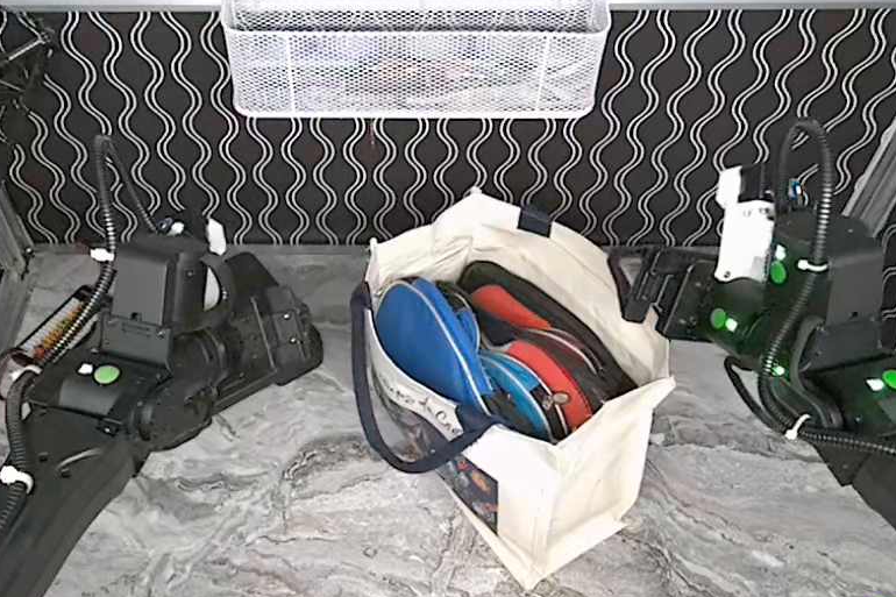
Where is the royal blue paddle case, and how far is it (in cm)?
(422, 321), 85.9 cm
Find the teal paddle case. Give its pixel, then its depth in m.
(518, 403), 0.848 m
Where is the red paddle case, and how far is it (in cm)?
(571, 359), 88.3 cm
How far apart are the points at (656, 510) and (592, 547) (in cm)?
9.6
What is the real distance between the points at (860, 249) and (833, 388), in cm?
8.8
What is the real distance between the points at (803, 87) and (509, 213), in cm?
45.1
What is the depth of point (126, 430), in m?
0.543
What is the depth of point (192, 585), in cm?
92.3
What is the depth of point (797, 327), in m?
0.567
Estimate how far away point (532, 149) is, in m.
1.150
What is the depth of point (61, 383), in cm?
55.5
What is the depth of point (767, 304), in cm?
59.5
